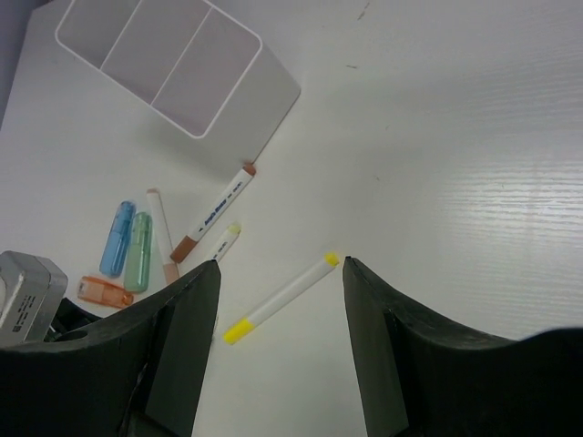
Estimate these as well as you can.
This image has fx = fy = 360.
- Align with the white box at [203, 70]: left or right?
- Left
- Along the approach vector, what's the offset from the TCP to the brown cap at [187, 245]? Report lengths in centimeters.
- 12.7 cm
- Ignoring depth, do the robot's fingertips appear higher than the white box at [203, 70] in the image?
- No
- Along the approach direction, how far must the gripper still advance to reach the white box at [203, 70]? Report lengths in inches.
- 8.2 in
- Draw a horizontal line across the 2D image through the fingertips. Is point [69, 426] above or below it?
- Below
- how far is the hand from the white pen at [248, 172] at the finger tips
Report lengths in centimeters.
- 20.0 cm
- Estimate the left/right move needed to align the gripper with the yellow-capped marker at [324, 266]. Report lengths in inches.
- 1.2 in right
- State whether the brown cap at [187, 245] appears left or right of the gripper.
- Left
